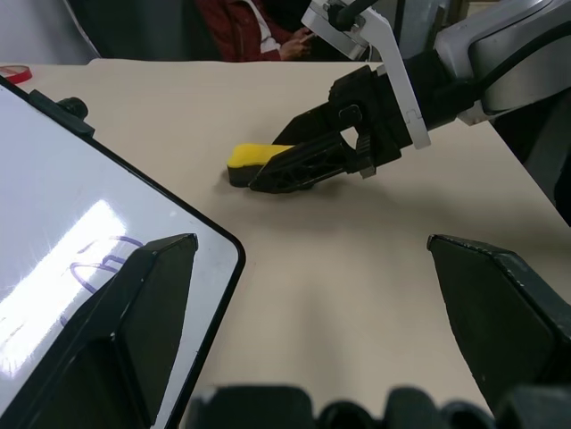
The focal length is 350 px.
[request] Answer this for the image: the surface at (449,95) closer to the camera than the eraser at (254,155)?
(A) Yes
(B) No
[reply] A
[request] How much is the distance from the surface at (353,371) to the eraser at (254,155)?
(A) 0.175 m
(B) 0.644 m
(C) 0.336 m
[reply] A
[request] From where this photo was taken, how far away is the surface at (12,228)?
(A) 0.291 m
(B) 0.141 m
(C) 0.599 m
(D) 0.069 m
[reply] B
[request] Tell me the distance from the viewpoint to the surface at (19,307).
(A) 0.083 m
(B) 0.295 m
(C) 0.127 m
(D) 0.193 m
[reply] C
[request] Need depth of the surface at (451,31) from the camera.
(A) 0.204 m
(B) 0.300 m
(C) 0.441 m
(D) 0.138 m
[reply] A
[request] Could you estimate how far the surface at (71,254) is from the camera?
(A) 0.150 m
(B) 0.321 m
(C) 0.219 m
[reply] A
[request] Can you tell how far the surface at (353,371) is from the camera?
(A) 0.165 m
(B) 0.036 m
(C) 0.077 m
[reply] A
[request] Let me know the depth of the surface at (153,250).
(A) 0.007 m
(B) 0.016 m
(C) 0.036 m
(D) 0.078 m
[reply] D
